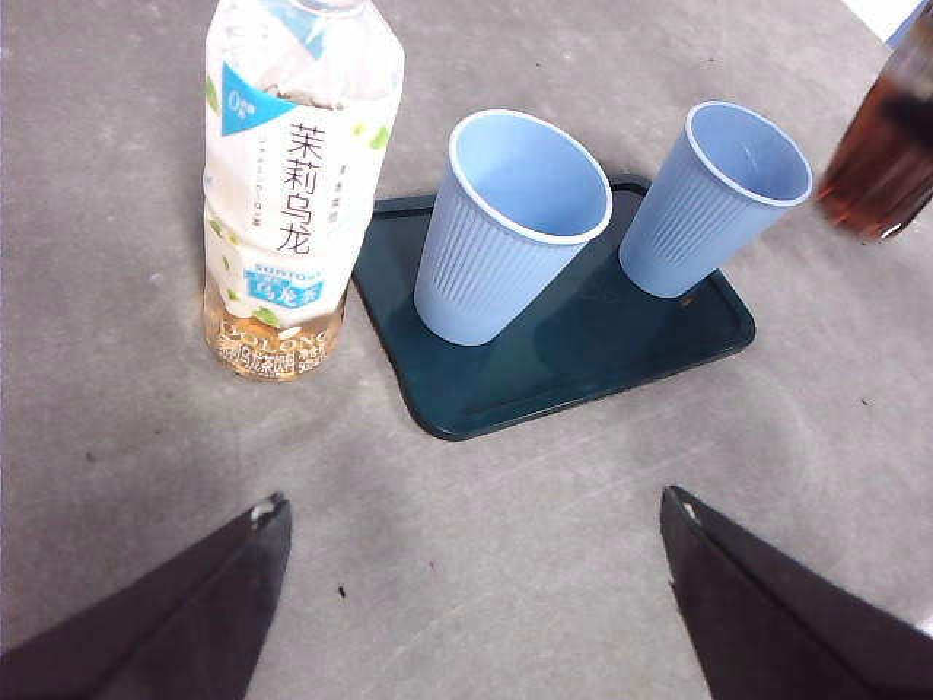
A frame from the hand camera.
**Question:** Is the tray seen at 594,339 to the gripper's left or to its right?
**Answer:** Right.

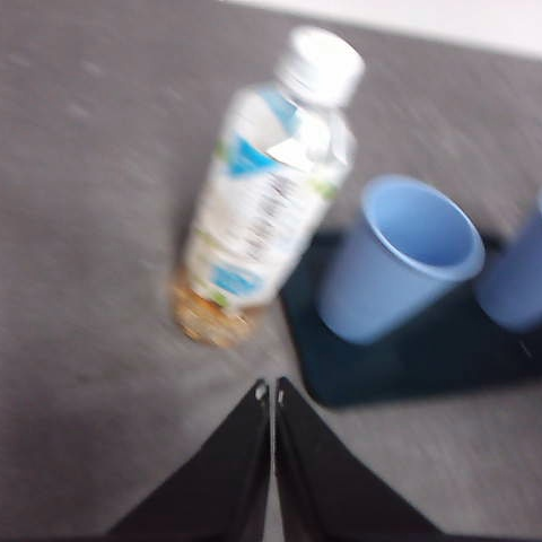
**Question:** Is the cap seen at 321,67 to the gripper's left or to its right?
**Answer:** Right.

